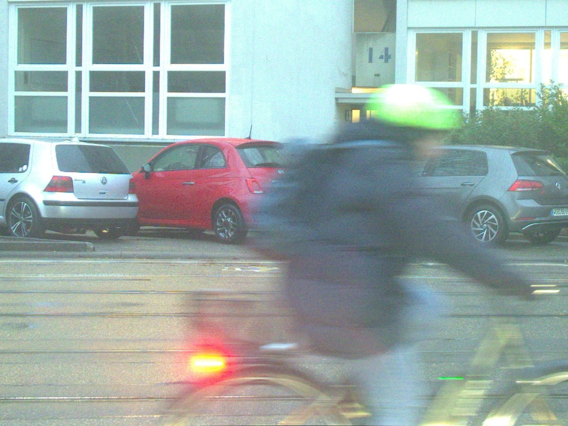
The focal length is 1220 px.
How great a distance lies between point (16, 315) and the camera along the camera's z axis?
9910 millimetres

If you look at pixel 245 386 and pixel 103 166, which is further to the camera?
pixel 103 166

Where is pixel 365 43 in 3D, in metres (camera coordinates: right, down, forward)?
(2.15, -4.41, 31.92)

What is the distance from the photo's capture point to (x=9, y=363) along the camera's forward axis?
7771mm

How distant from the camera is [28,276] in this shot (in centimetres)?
1258

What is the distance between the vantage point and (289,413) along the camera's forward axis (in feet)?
13.6

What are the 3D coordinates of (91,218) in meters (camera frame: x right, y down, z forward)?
(-2.59, 0.07, 16.35)

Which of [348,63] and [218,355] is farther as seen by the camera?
[348,63]

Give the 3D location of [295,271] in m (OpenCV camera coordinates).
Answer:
(0.04, 0.19, 3.96)

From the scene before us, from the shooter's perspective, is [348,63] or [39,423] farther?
[348,63]

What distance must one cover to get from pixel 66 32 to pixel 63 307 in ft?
62.6

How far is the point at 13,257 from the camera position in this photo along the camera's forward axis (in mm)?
14840

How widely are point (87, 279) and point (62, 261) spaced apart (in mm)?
2560

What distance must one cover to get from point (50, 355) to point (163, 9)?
18.0m

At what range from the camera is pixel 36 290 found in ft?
36.8

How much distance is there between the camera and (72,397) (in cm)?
682

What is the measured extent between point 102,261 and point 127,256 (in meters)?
0.55

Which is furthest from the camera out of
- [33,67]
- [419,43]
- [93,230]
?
[419,43]

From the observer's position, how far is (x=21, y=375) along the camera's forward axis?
7445 millimetres

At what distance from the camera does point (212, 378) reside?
4055mm

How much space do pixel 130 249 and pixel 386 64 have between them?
56.3ft

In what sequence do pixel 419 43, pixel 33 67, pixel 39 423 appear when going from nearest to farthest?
pixel 39 423 → pixel 33 67 → pixel 419 43

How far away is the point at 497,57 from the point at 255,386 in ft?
88.9
